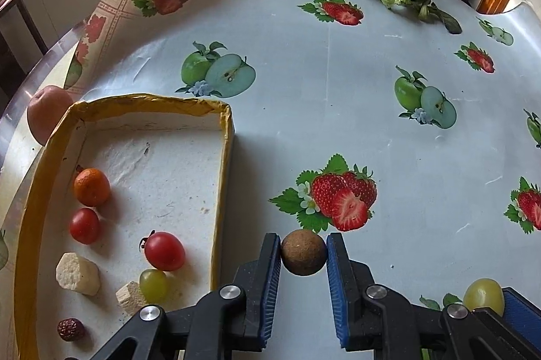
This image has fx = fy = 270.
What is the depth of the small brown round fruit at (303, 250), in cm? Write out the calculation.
Actual span ≈ 2.1 cm
Edge pixels: (303, 229), (303, 276)
Span in pixels = 276 - 229 = 47 px
Distance = focal length × actual span / span in pixels = 270 × 2.1 / 47 = 12.1 cm
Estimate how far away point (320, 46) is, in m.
0.303
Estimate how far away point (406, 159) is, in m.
0.262
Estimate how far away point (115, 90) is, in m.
0.264
